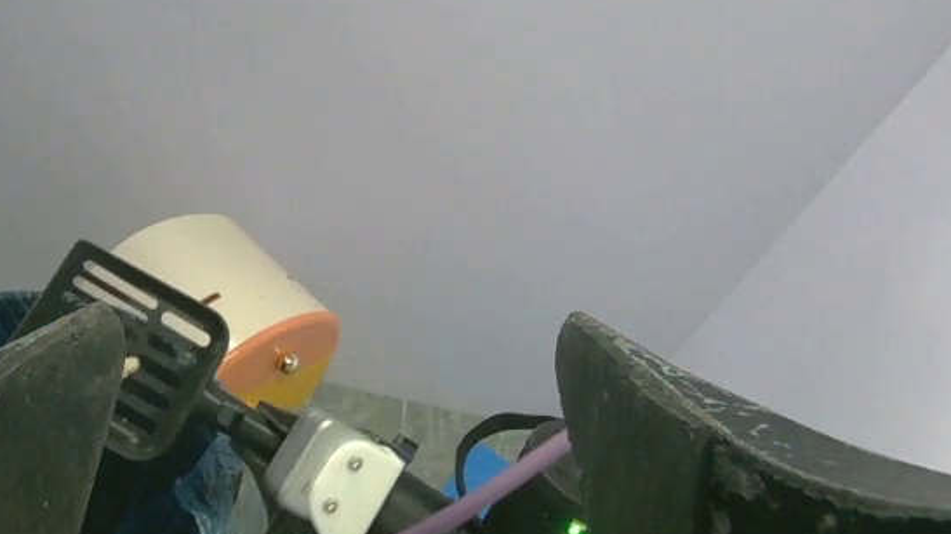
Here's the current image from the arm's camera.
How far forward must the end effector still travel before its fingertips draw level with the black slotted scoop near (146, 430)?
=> approx. 4.0 inches
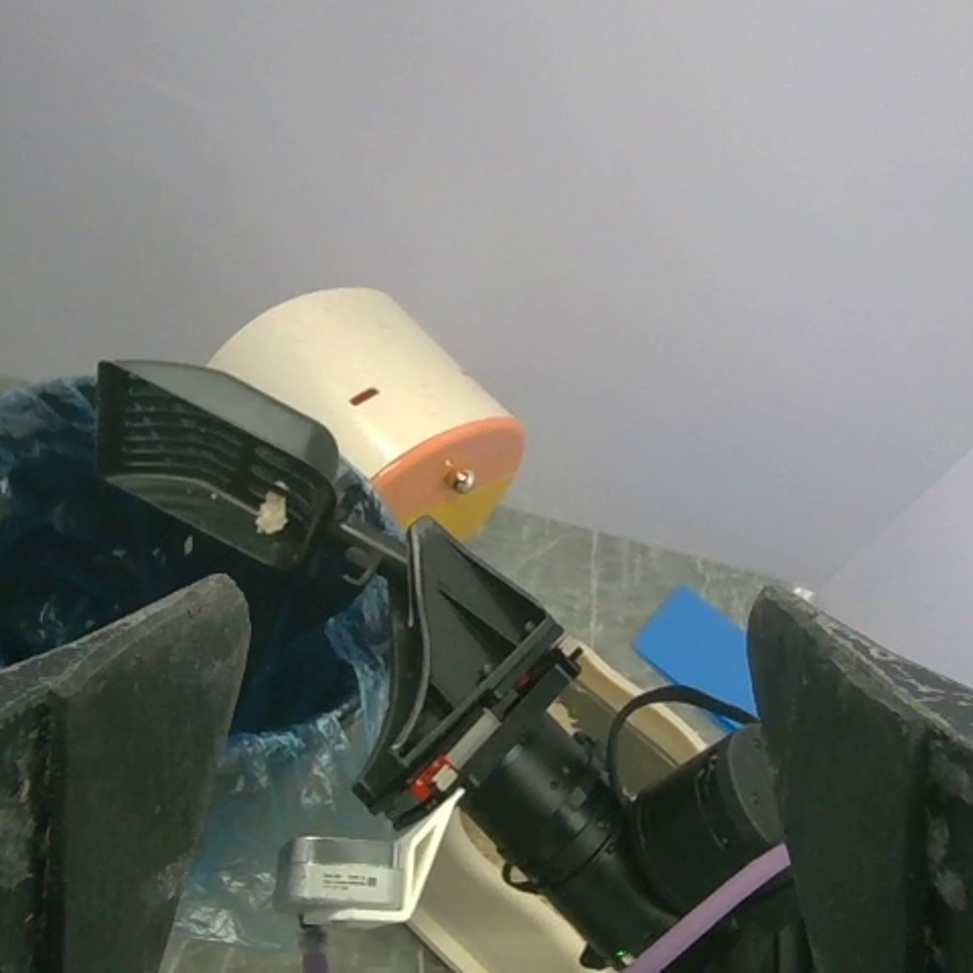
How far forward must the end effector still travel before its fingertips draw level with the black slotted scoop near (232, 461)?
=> approx. 6.7 inches
